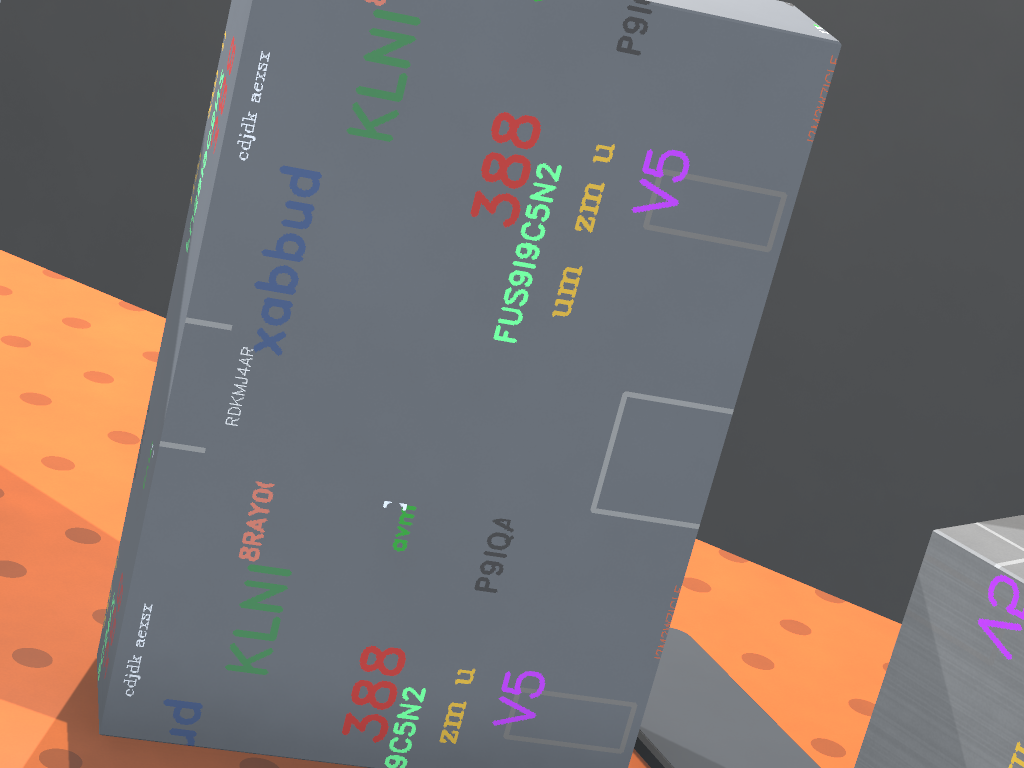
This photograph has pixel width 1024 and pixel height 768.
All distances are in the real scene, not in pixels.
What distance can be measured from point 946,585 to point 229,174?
25.8 centimetres

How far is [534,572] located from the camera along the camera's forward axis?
81.8 centimetres

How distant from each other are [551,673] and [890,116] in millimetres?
486

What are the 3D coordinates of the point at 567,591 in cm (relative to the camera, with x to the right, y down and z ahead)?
(1.9, 7.3, 82.4)

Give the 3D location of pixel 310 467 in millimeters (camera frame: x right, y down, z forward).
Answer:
(-67, 28, 789)

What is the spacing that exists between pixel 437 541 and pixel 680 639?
0.207m

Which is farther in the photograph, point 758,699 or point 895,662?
point 758,699

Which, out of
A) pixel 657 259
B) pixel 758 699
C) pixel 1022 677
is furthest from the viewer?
pixel 758 699

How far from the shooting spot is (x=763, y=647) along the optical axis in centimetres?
101.6

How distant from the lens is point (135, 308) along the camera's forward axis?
48.09 inches

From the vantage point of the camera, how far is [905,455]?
125.1 cm

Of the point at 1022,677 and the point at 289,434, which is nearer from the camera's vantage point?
the point at 1022,677

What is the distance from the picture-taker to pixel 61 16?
4.677 feet

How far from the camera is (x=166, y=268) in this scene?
1.430 meters

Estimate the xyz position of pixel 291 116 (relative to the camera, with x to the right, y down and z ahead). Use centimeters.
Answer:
(-6.9, -8.4, 74.2)

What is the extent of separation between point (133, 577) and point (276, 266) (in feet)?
0.392

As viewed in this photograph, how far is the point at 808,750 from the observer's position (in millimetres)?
934

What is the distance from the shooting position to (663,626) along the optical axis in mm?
836

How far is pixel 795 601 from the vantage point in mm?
1072

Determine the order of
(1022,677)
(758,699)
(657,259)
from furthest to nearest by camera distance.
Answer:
(758,699) > (657,259) > (1022,677)

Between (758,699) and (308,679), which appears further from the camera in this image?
(758,699)

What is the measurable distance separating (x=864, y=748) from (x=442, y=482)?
0.166 metres

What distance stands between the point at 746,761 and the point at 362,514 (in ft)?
0.644
